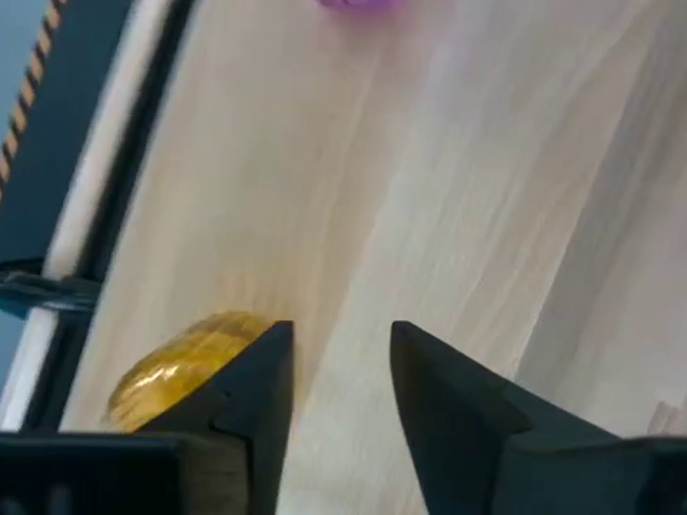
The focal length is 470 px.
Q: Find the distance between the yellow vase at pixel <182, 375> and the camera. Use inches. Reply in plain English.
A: From the look of it, the yellow vase at pixel <182, 375> is 5.9 inches from the camera.
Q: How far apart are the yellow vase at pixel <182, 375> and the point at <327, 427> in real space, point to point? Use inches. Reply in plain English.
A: The vector from the yellow vase at pixel <182, 375> to the point at <327, 427> has a length of 3.7 inches.
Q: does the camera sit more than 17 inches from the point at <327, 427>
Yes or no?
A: no
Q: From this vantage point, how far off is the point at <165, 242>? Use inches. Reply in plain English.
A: Seen from the camera, the point at <165, 242> lies at a depth of 8.4 inches.
